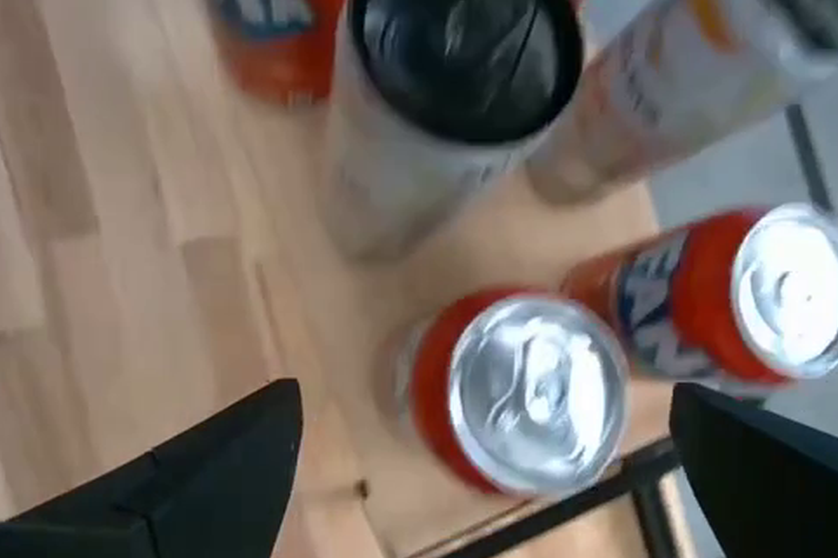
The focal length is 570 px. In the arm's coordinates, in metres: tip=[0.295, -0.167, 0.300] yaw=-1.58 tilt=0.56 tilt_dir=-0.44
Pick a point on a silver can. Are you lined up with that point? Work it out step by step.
Silver can: at (508, 386)
Going straight down, the gripper lands at: (440, 398)
Offset right in the image ≈ 0.018 m
Offset up in the image ≈ 0.003 m
Image right, in the arm's axes = (cos(yaw), sin(yaw)) = (cos(-1.58), sin(-1.58)) = (-0.009, -1.000)
Image up, in the arm's axes = (-sin(yaw), cos(yaw)) = (1.000, -0.009)
Move = offset right × image right + offset up × image up = 0.018 × (-0.009, -1.000) + 0.003 × (1.000, -0.009) = (0.003, -0.018) m
Goal = tip + move = (0.295, -0.167) + (0.003, -0.018) = (0.298, -0.185) m
Length of the move = √(0.003² + (-0.018)²) = 0.018 m
Lined up (within 0.02 m)? 0.018 < 0.02, so yes
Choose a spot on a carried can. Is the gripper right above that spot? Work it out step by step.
Carried can: at (720, 54)
Going straight down, the gripper lands at: (440, 398)
Offset right in the image ≈ 0.078 m
Offset up in the image ≈ 0.100 m
Image right, in the arm's axes = (cos(yaw), sin(yaw)) = (cos(-1.58), sin(-1.58)) = (-0.009, -1.000)
Image up, in the arm's axes = (-sin(yaw), cos(yaw)) = (1.000, -0.009)
Move = offset right × image right + offset up × image up = 0.078 × (-0.009, -1.000) + 0.100 × (1.000, -0.009) = (0.099, -0.079) m
Goal = tip + move = (0.295, -0.167) + (0.099, -0.079) = (0.394, -0.246) m
Length of the move = √(0.099² + (-0.079)²) = 0.127 m
Lined up (within 0.02 m)? 0.127 ≥ 0.02, so no
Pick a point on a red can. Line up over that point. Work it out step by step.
Red can: at (272, 26)
Going straight down, the gripper lands at: (440, 398)
Offset right in the image ≈ -0.052 m
Offset up in the image ≈ 0.126 m
Image right, in the arm's axes = (cos(yaw), sin(yaw)) = (cos(-1.58), sin(-1.58)) = (-0.009, -1.000)
Image up, in the arm's axes = (-sin(yaw), cos(yaw)) = (1.000, -0.009)
Move = offset right × image right + offset up × image up = -0.052 × (-0.009, -1.000) + 0.126 × (1.000, -0.009) = (0.126, 0.051) m
Goal = tip + move = (0.295, -0.167) + (0.126, 0.051) = (0.421, -0.116) m
Length of the move = √(0.126² + 0.051²) = 0.136 m
Lined up already (within 0.02 m)? 0.136 ≥ 0.02, so no
